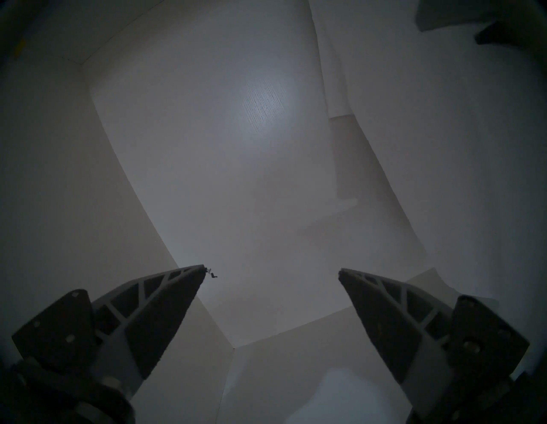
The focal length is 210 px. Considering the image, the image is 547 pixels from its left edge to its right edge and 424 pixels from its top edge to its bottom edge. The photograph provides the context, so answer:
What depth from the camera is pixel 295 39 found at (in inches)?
16.31

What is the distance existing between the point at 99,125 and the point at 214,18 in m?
0.393

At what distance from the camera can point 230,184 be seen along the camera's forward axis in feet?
1.640

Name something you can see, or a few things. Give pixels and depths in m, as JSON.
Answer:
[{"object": "back panel", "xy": [237, 148], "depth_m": 0.479}]

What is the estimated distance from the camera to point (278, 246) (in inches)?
20.98

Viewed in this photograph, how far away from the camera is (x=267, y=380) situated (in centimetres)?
47.8

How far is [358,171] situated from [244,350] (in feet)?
2.018

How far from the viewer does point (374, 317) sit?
8.1 centimetres

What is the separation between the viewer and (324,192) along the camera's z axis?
49.4 cm

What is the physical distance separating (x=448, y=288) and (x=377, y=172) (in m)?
0.348

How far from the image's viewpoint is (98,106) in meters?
0.461

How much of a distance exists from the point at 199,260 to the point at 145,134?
0.353 metres

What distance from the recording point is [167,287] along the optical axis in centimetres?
8.2

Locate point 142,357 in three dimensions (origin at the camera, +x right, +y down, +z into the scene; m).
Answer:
(-0.047, 0.052, 0.064)

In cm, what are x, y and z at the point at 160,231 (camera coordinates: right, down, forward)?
(-30.1, 5.1, 53.8)
